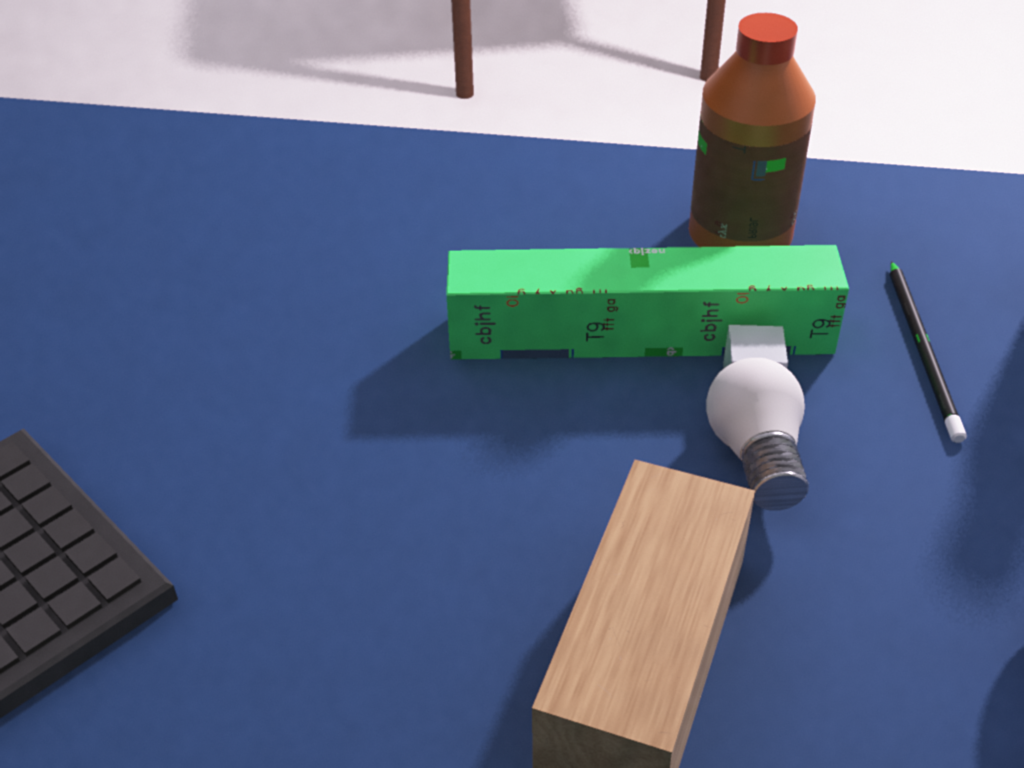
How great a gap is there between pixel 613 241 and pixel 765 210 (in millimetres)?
89

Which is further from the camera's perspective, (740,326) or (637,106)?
(637,106)

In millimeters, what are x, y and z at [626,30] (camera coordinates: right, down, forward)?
(187, -579, 2139)

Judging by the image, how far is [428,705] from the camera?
527 mm

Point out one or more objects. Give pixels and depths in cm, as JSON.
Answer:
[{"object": "bottle", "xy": [752, 140], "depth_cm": 67.2}, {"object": "bulb", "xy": [762, 428], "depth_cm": 58.6}]

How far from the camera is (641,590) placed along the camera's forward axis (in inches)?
20.00

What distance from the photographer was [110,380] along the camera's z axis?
0.666 metres

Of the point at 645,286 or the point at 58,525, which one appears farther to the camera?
the point at 645,286

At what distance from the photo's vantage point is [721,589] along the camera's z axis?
50.8cm

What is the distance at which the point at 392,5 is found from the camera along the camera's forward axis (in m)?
2.210

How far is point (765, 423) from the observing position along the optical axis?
58.7cm

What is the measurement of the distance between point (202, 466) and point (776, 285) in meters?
0.292

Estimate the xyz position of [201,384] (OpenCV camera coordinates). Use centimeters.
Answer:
(-15.8, 0.0, 66.3)

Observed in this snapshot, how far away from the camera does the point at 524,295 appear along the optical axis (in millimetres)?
643

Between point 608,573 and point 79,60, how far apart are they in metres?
1.840

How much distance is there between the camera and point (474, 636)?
551 millimetres

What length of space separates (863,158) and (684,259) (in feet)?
4.281

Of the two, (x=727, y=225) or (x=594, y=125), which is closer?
(x=727, y=225)
